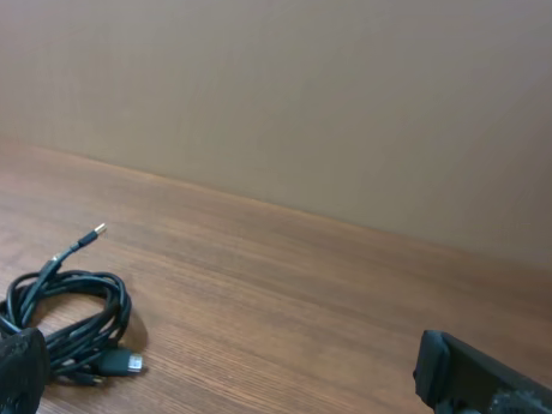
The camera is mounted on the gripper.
Q: Checking: how far is pixel column 268, row 247 from my camera right now? Answer in a sentence.
A: It's about 52.2 cm away.
Q: please estimate depth for pixel column 190, row 136
Tell me briefly.
A: 65.5 cm, roughly.
Q: distance from camera to pixel column 66, row 28? Tell me briefly.
A: Looks like 63.9 cm.
